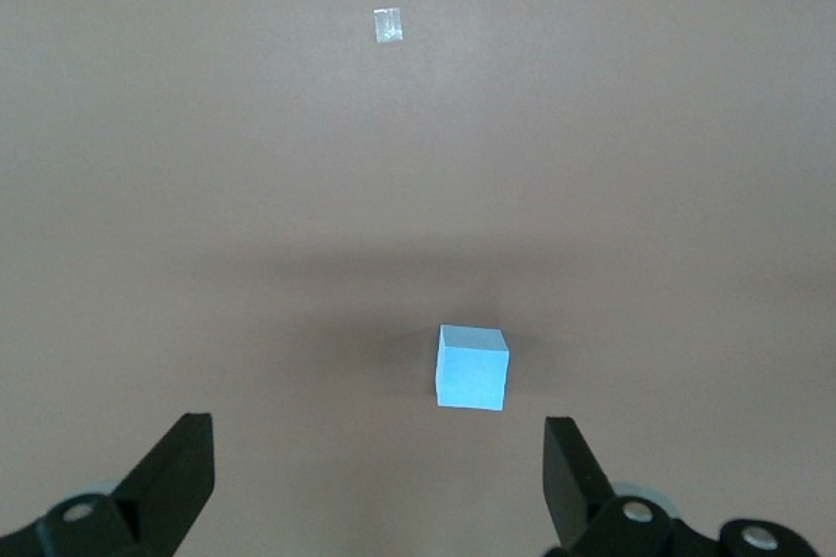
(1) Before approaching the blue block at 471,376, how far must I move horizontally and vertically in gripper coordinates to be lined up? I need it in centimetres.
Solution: right: 6.1 and down: 11.9
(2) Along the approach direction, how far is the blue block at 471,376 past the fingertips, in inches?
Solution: 13.8
